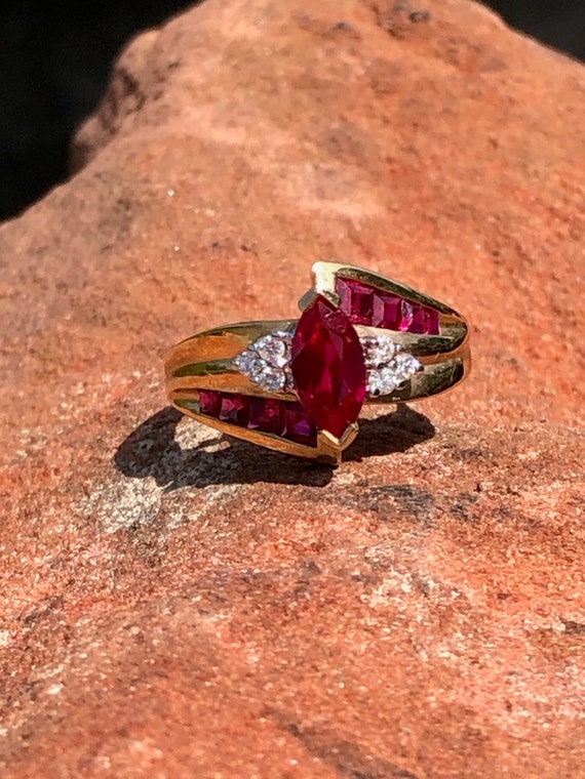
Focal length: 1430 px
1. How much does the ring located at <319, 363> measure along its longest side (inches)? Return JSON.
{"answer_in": 0.8}
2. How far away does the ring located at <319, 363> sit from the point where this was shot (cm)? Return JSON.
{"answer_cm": 9.6}
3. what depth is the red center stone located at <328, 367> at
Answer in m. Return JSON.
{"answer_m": 0.096}
